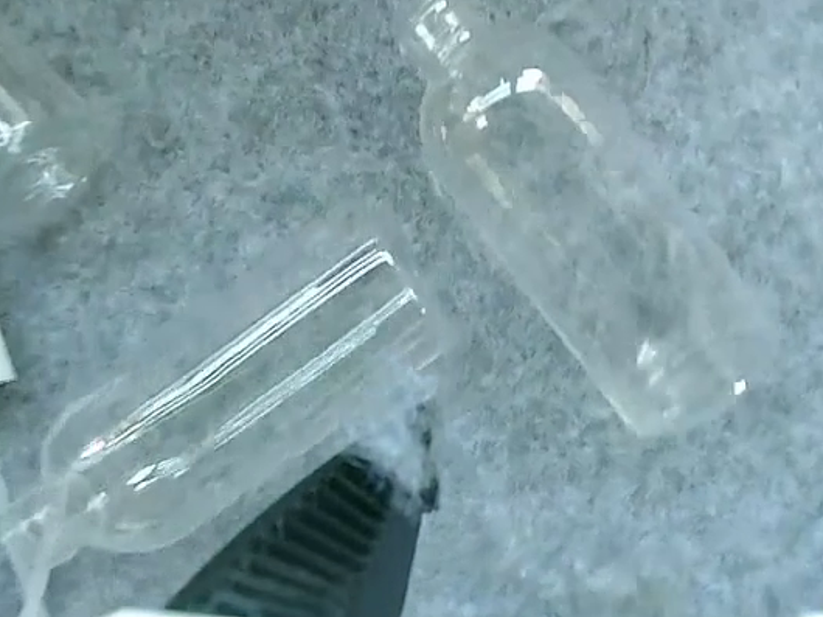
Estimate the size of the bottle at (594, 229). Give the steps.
Physical size ≈ 13.4 cm
Edge pixels: (415, 4), (731, 401)
Apparent size = √((731 − 415)² + (401 − 4)²) = 507 px
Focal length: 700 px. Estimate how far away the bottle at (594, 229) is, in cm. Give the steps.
Depth = focal length × physical size / apparent size = 700 × 13.4 / 507 = 18.5 cm
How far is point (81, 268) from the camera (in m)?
0.181
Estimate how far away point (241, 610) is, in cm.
8.3
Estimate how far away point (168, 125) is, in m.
0.180
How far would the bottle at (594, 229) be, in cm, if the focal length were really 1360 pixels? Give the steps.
Depth = focal length × physical size / apparent size = 1360 × 13.4 / 507 = 35.9 cm
